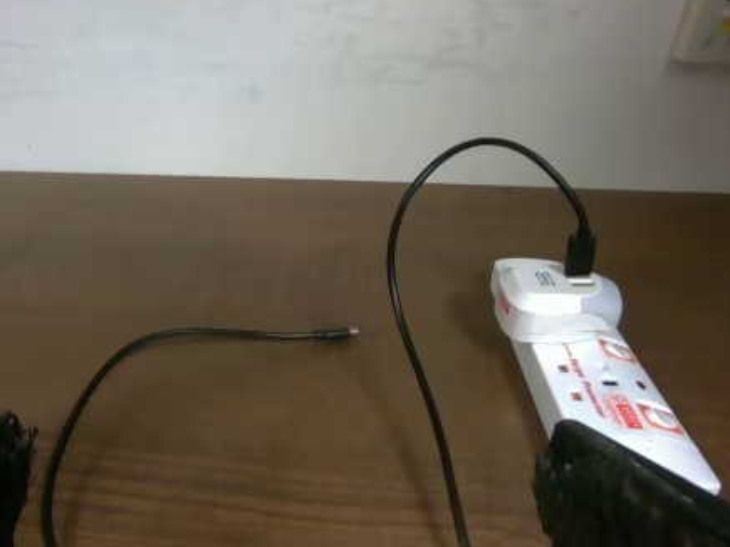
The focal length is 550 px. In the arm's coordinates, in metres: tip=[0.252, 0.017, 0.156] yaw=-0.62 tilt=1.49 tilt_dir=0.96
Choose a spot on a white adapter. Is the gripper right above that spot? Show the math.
White adapter: at (556, 311)
Spot straight below the gripper: below the image
Offset right in the image ≈ 0.159 m
Offset up in the image ≈ 0.203 m
Image right, in the arm's axes = (cos(yaw), sin(yaw)) = (cos(-0.62), sin(-0.62)) = (0.814, -0.581)
Image up, in the arm's axes = (-sin(yaw), cos(yaw)) = (0.581, 0.814)
Move = offset right * image right + offset up * image up = 0.159 * (0.814, -0.581) + 0.203 * (0.581, 0.814) = (0.247, 0.073) m
New position = tip + move = (0.252, 0.017) + (0.247, 0.073) = (0.499, 0.090) m
Distance to move = sqrt(0.247^2 + 0.073^2) = 0.258 m
Lined up (within 0.02 m)? 0.258 >= 0.02, so no
